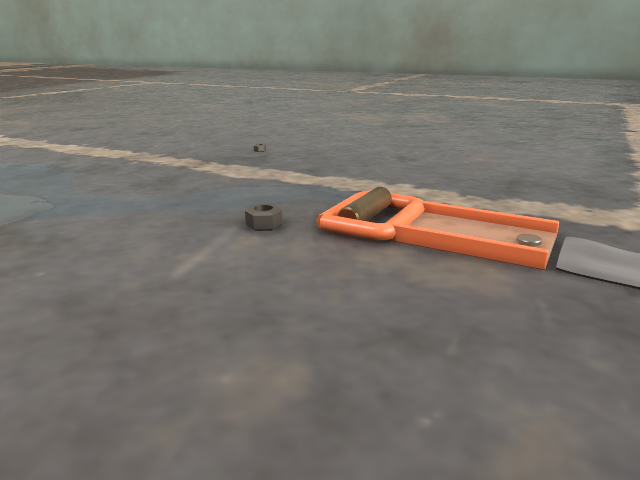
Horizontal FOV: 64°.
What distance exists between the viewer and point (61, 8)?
2.335 meters

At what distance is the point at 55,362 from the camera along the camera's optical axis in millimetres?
197

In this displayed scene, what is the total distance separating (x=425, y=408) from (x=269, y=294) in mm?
102

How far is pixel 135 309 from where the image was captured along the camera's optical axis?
0.772ft

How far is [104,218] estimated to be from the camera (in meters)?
0.354

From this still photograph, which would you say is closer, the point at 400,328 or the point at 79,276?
the point at 400,328

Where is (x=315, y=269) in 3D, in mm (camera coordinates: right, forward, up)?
(-2, 275, -16)

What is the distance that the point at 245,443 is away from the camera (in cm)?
15.8

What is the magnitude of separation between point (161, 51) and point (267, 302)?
7.192 feet

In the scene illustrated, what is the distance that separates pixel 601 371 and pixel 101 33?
2.544 meters

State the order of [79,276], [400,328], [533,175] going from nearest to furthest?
[400,328] → [79,276] → [533,175]

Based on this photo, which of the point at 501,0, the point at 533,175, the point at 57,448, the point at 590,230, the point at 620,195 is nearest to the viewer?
the point at 57,448

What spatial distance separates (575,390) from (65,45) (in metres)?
2.743

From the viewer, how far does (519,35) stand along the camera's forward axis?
1.549 m

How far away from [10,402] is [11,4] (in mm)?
2935

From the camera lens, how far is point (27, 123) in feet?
2.447

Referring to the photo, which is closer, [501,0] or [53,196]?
[53,196]

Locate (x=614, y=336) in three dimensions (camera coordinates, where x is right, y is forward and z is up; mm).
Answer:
(123, 213, -40)

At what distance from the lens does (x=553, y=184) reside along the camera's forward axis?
432 mm

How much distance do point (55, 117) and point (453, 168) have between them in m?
0.640

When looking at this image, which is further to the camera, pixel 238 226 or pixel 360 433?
pixel 238 226

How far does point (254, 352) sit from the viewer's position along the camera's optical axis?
203 millimetres

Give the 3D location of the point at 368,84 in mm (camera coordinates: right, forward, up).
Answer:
(128, 1343, 409)
